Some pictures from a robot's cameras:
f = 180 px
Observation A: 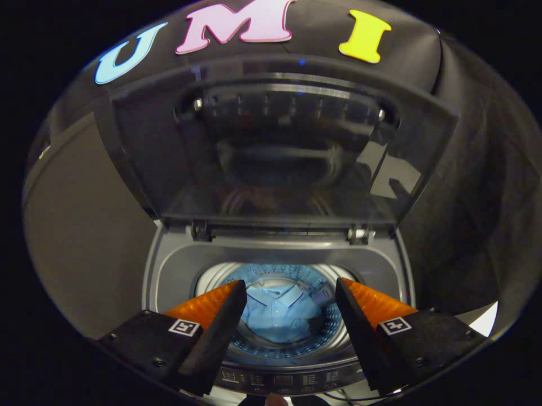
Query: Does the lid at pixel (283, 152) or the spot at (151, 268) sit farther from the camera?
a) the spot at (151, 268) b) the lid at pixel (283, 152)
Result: a
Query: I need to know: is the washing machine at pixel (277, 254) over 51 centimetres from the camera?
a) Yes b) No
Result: b
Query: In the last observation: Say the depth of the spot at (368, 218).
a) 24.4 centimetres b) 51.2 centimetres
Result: a
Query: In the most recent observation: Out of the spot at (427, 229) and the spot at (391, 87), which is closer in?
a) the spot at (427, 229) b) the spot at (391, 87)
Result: b
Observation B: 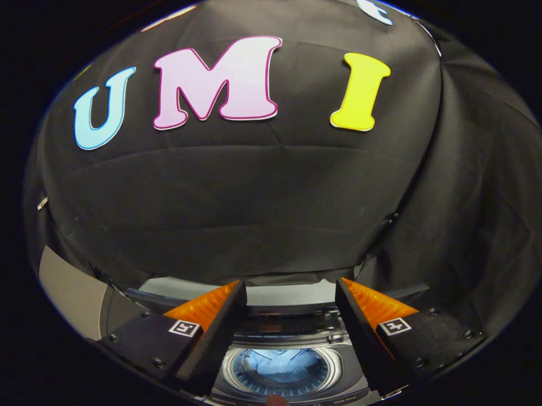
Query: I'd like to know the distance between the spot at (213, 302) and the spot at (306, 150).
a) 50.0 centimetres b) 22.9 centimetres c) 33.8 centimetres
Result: a
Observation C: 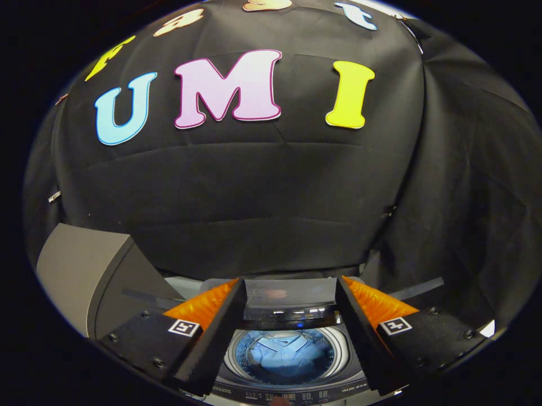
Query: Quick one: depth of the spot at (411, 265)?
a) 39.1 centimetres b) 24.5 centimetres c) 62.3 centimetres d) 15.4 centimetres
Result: c
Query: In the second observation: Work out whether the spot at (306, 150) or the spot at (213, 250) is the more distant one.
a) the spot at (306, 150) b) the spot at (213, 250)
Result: b
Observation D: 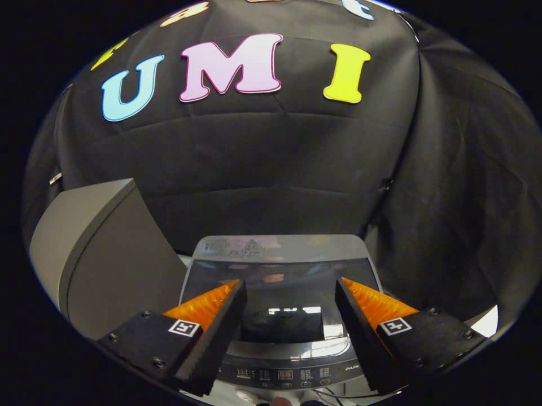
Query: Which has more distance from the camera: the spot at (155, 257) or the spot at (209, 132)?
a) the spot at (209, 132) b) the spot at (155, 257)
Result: a
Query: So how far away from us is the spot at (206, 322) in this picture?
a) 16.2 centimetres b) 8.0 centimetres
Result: b
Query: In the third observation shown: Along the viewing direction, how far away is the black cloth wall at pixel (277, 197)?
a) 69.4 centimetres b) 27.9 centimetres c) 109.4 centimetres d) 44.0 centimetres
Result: a
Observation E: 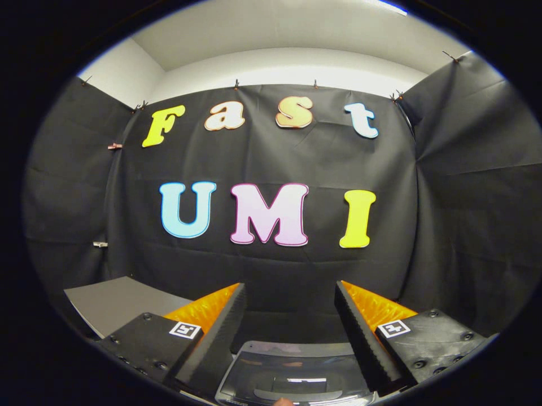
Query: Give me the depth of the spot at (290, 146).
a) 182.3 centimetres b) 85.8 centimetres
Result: b
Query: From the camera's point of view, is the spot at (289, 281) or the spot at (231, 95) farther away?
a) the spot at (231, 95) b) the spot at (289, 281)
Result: a
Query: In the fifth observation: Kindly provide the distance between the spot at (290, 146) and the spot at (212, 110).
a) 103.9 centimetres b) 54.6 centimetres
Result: b
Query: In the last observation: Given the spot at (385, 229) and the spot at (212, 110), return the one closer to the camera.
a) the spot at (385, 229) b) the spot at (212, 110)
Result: a
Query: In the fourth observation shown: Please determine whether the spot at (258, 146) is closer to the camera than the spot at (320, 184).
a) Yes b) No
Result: a
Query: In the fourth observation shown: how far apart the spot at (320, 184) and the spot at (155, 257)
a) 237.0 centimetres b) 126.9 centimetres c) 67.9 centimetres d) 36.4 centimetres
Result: c
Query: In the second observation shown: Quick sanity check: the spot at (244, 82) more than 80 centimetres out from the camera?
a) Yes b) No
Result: b
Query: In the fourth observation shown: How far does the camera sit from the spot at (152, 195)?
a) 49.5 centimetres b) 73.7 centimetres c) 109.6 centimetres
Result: b
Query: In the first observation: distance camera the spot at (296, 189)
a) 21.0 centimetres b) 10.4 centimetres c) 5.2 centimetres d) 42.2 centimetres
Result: a
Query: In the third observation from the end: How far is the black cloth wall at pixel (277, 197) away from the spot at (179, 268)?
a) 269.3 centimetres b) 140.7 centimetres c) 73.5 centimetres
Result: c
